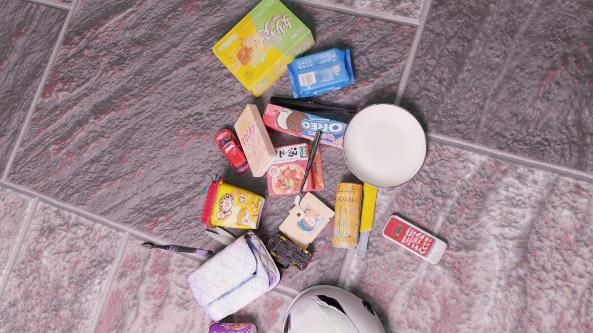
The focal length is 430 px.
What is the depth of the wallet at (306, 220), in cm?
99.3
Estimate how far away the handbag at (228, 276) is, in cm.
95.7
